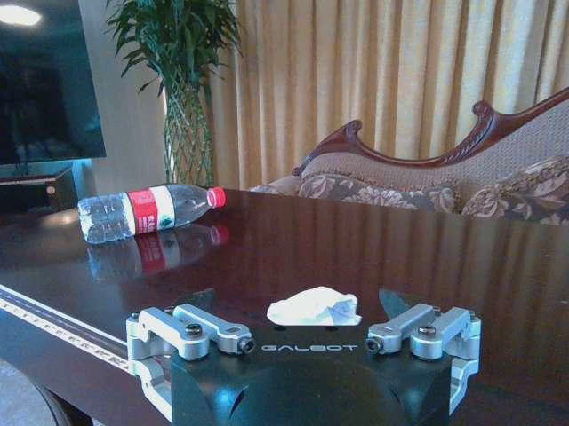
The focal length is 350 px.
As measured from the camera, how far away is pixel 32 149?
2060 mm

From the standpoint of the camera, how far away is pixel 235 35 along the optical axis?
80.78 inches

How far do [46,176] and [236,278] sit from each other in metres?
2.248

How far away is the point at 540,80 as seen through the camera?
1.774 meters

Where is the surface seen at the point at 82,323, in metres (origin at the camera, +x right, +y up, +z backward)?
(-0.175, -0.096, -0.304)

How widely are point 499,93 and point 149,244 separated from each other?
2032 mm

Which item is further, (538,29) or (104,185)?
(104,185)

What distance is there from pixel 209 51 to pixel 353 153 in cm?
103.9

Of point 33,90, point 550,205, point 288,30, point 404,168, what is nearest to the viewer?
point 550,205

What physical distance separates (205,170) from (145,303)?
203.9cm

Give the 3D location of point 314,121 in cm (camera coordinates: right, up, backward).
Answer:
(23.4, 65.9, -242.8)

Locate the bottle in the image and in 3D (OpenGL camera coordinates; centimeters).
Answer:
(147, 212), at (-18.3, 0.4, -47.6)

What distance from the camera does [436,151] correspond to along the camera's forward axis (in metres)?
2.088

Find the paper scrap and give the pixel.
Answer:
(316, 306)

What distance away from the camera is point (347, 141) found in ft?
5.878

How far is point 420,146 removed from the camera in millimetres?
2131

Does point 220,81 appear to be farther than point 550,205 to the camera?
Yes

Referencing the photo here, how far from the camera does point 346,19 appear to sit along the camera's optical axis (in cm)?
213.1

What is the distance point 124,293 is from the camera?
1.143 feet
